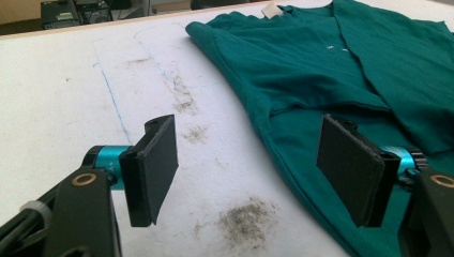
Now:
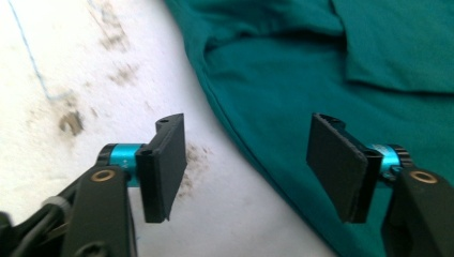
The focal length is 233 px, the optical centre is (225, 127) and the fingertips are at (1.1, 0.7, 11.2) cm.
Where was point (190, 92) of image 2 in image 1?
[253, 153]
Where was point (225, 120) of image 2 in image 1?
[292, 179]
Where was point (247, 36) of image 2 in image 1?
[298, 108]
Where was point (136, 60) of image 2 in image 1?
[204, 122]
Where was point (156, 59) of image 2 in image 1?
[221, 122]
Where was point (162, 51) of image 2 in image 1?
[225, 116]
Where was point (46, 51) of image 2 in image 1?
[130, 111]
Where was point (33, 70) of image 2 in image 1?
[121, 125]
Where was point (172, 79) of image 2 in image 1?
[237, 141]
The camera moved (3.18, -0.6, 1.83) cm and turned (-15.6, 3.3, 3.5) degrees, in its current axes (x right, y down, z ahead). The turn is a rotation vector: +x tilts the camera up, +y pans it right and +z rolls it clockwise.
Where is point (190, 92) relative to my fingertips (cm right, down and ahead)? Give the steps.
Match in image 1: (253, 153)
Lens distortion: small
Without the rotation = (253, 153) rotated by (15.6, -3.3, -3.5) degrees = (239, 88)
Parallax in x = 239 - 190 = 49 px
Pixels from centre = 239 - 225 = 14 px
Depth = (focal length * move right - pixels from centre * move ahead) / parallax = (233 * 3.18 - 14 * 1.83) / 49 = (740.94 - 25.62) / 49 = 715.32 / 49 = 14.6 cm
Right of the camera = (x - centre x) * depth / focal length = (190 - 225) * 14.6 / 233 = -2.2 cm
Down from the camera = (y - centre y) * depth / focal length = (92 - 127) * 14.6 / 233 = -2.2 cm
Offset = (right, down, depth) - fingertips = (-2.2, -2.2, 14.6) - (1.1, 0.7, 11.2) = (-3.3, -2.9, 3.4) cm
If I closed now, would that point be between the fingertips? no
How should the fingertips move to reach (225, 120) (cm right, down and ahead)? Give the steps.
Match in image 1: (292, 179)
Lens distortion: small
Without the rotation = (292, 179) rotated by (15.6, -3.3, -3.5) degrees = (277, 111)
Parallax in x = 277 - 225 = 52 px
Pixels from centre = 277 - 225 = 52 px
Depth = (focal length * move right - pixels from centre * move ahead) / parallax = (233 * 3.18 - 52 * 1.83) / 52 = (740.94 - 95.16) / 52 = 645.78 / 52 = 12.4 cm
Right of the camera = (x - centre x) * depth / focal length = (225 - 225) * 12.4 / 233 = 0.0 cm
Down from the camera = (y - centre y) * depth / focal length = (120 - 127) * 12.4 / 233 = -0.4 cm
Offset = (right, down, depth) - fingertips = (0.0, -0.4, 12.4) - (1.1, 0.7, 11.2) = (-1.1, -1.1, 1.2) cm
If I closed now, would that point be between the fingertips? maybe
